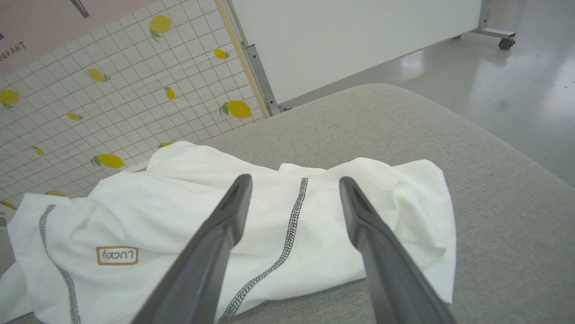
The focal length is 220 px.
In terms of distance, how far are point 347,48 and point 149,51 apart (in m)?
0.83

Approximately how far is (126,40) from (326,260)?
88.5 cm

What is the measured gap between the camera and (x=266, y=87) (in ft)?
3.44

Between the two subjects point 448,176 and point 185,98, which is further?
point 185,98

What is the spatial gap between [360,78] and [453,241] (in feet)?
3.67

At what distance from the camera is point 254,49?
0.94 m

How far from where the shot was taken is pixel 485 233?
0.577 ft

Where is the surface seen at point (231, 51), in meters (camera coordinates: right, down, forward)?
(-0.200, -0.383, 0.774)

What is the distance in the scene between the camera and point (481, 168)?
9.01 inches

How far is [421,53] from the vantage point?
118.7cm

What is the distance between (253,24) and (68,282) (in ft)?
3.19

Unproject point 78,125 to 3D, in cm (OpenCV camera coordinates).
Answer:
(-79.4, -13.1, 81.1)

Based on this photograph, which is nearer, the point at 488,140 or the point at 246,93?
the point at 488,140

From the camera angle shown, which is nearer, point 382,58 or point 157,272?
point 157,272

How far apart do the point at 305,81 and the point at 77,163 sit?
42.08 inches

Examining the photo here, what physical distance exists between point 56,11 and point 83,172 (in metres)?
0.62

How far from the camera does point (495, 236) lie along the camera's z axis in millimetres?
172

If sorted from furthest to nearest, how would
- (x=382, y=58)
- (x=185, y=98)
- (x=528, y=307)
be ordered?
(x=382, y=58)
(x=185, y=98)
(x=528, y=307)

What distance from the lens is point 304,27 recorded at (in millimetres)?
949

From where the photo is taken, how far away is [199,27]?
713 mm

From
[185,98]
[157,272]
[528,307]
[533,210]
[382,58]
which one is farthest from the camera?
[382,58]

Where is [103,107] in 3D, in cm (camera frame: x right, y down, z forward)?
(-67.9, -19.6, 79.5)

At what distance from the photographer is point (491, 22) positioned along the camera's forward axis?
117.5cm
